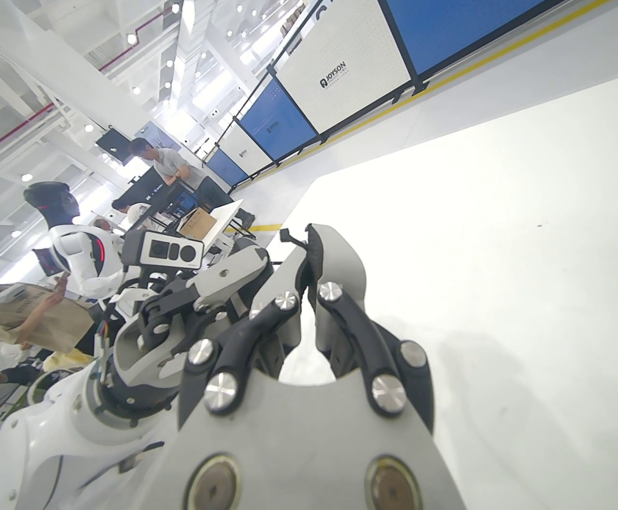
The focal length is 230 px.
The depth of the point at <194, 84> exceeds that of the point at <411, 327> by 429 centimeters.
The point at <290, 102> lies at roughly 270 centimeters from the camera.
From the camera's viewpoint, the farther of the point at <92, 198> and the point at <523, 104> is the point at <92, 198>.
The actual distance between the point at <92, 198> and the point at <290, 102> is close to 437 centimeters.
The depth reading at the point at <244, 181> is 465 centimeters.
